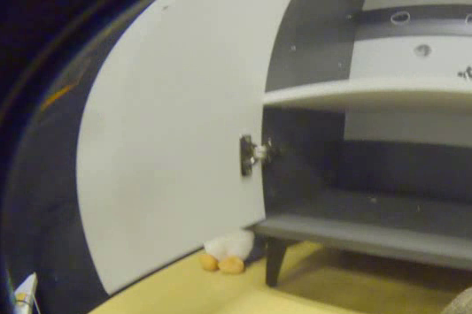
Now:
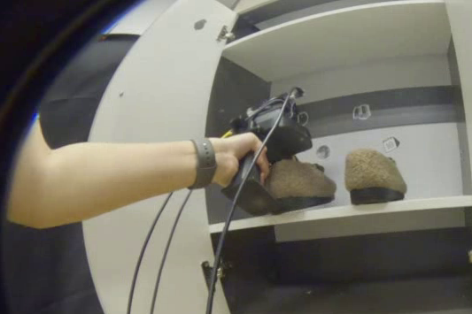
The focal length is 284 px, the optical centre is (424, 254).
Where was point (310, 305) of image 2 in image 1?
[374, 215]
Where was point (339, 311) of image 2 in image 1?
[415, 228]
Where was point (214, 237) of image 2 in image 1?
[267, 110]
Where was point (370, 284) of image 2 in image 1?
[453, 206]
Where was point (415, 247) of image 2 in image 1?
out of view
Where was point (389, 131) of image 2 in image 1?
out of view
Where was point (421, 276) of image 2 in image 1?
out of view
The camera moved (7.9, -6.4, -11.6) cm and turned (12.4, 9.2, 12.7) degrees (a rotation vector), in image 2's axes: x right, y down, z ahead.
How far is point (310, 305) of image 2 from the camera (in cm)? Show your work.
In image 1: (374, 215)
Lens distortion: too large to triangulate
Estimated depth ≈ 50.1 cm
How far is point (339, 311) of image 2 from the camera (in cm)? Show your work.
In image 1: (415, 228)
Lens distortion: too large to triangulate
Estimated depth ≈ 46.8 cm
